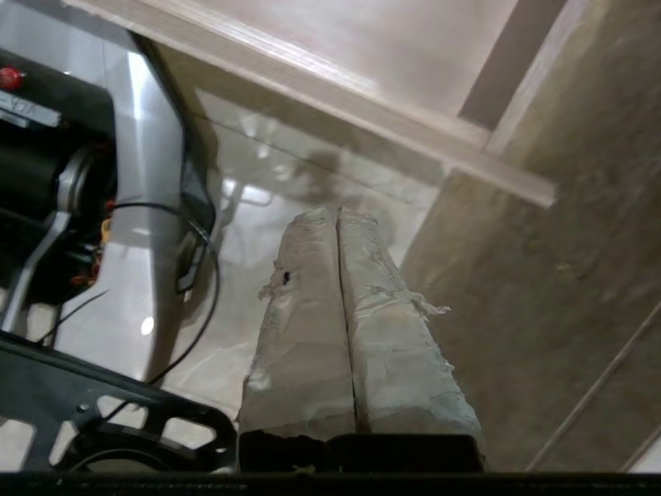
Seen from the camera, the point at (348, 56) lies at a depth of 0.465 m.
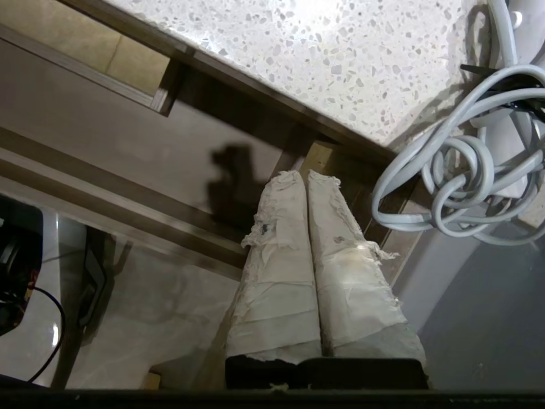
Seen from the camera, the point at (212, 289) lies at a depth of 1.129 m.
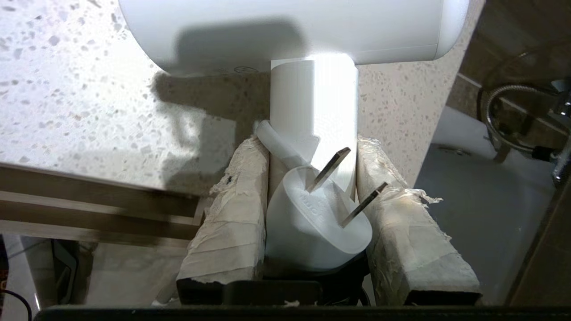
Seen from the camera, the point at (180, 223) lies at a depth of 0.661 m.
